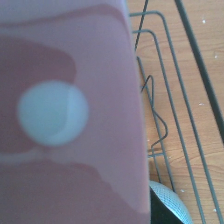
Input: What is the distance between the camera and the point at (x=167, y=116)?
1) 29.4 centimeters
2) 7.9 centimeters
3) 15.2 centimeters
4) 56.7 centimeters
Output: 1) 29.4 centimeters
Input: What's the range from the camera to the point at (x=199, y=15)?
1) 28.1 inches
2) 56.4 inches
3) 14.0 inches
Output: 3) 14.0 inches
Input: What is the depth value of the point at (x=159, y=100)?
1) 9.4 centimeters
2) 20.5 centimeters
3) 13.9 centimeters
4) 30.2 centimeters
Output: 4) 30.2 centimeters
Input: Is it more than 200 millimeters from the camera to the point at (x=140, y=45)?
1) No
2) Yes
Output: 2) Yes
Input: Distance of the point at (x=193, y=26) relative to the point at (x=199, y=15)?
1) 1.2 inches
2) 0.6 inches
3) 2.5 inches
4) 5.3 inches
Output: 1) 1.2 inches
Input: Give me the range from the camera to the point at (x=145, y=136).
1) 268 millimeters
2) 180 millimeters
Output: 1) 268 millimeters
